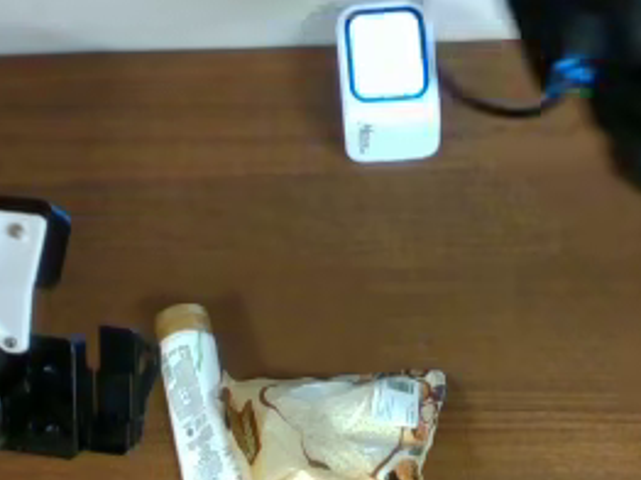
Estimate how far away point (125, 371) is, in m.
0.58
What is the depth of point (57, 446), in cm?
57.4
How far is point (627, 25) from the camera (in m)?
0.48
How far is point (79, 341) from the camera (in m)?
0.56
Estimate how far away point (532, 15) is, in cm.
60.4
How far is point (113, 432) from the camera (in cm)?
58.7
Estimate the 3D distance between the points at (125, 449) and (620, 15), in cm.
32.5
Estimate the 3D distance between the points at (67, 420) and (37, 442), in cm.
2.2
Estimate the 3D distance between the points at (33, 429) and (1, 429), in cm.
3.1
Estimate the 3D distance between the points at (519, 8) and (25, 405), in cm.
33.3
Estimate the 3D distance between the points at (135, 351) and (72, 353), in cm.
3.5
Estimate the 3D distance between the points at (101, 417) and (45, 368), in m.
0.04
